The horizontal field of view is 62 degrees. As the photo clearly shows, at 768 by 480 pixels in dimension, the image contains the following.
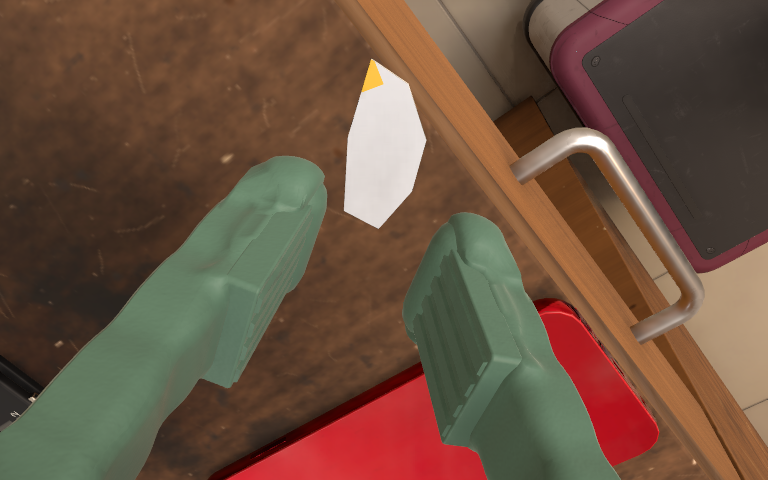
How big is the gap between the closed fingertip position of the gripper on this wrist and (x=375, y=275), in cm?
6.1

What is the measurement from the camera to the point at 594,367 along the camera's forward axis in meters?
0.206

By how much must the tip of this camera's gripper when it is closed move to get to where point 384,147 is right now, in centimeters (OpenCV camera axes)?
(0.4, -2.6, 3.8)

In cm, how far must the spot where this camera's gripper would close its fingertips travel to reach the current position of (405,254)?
5.8

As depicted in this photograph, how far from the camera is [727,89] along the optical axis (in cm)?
69.6

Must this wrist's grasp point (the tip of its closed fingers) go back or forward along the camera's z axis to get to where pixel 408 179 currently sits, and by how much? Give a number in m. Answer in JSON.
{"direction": "forward", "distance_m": 0.043}

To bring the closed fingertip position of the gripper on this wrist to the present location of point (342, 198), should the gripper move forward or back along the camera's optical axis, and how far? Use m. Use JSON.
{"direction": "forward", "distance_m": 0.047}

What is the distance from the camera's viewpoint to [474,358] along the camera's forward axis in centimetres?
10.5

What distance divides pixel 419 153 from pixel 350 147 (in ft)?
0.061

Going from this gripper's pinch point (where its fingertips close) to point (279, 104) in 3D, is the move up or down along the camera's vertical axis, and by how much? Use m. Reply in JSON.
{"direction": "up", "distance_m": 0.037}

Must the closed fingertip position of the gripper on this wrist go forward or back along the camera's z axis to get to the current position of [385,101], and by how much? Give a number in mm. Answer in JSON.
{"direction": "forward", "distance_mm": 31}

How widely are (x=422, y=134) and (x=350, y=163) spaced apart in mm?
21

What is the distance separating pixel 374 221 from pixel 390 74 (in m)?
0.043

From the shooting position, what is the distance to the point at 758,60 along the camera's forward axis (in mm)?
679

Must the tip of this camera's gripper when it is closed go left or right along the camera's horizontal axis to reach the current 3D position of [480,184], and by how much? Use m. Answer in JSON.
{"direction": "right", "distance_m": 0.031}

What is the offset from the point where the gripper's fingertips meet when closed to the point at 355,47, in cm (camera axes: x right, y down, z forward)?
(-0.4, -4.9, 2.4)

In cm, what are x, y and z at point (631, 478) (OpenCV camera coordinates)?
(9.4, 9.1, 24.5)

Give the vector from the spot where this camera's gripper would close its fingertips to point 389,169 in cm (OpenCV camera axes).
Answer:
(0.5, -2.1, 4.1)

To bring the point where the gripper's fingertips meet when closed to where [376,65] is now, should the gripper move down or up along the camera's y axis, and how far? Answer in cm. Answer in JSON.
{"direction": "up", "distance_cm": 4.5}

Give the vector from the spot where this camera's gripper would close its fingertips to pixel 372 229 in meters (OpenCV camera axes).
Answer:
(0.000, -0.005, 0.052)
